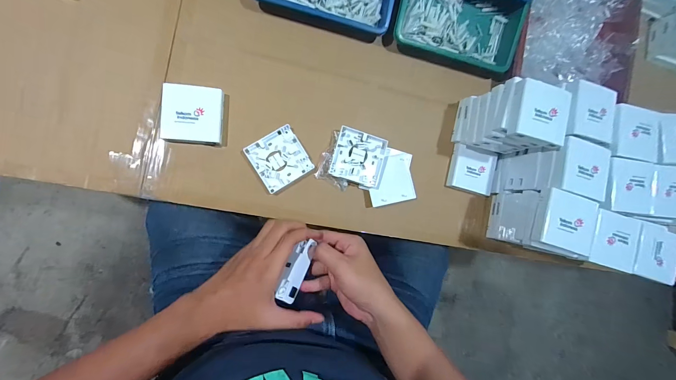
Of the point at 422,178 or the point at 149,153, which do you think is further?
the point at 422,178

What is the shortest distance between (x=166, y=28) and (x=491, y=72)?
58.2cm

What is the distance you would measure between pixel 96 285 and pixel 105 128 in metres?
0.922

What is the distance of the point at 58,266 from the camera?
1.050 metres

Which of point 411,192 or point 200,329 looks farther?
point 411,192

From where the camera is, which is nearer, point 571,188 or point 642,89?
point 571,188

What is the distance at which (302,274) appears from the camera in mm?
378

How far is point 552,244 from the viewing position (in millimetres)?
432

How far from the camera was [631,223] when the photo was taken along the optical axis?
0.460 meters

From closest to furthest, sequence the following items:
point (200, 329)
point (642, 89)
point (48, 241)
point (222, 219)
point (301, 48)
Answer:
1. point (200, 329)
2. point (222, 219)
3. point (301, 48)
4. point (642, 89)
5. point (48, 241)

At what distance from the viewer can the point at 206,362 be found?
352mm

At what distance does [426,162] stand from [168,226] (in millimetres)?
468

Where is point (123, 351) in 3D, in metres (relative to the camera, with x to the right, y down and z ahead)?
(-0.231, 0.174, 0.310)

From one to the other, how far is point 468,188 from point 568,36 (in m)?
0.331

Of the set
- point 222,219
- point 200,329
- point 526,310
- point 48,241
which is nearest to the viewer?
point 200,329

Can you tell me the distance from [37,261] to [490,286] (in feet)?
6.593

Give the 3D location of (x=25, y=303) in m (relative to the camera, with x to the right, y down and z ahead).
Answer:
(-1.099, 0.400, 1.016)

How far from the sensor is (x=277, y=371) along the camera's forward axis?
11.81 inches

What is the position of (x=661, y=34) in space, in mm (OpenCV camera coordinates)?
(692, -333, 618)

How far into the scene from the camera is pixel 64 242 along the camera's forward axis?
1046mm

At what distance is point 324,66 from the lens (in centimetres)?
56.1

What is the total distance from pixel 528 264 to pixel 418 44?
1.358 meters

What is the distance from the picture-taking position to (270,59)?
540 mm
